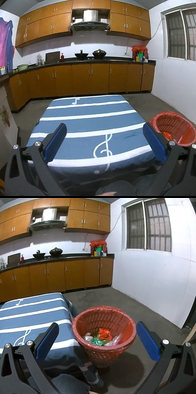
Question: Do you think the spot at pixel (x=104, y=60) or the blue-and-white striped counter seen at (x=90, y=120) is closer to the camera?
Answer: blue-and-white striped counter seen at (x=90, y=120)

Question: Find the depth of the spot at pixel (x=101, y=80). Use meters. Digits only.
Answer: 1.85

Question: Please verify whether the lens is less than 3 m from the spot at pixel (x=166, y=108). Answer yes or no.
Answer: yes

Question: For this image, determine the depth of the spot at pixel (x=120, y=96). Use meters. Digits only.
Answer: 0.70

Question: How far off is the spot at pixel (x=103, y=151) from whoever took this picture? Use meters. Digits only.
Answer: 0.27

